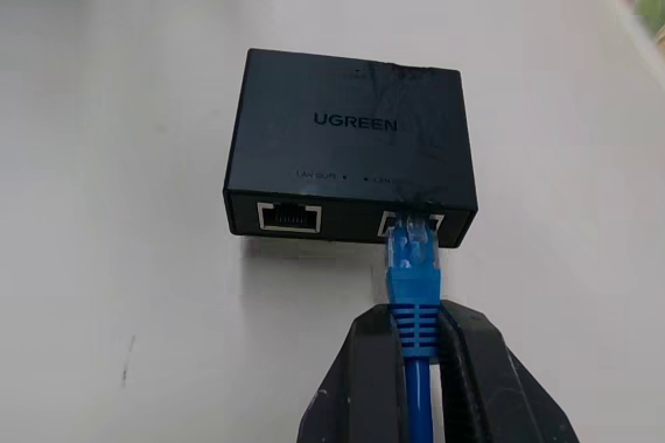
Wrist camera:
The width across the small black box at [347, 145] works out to 54 mm.
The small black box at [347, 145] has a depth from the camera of 102 mm.
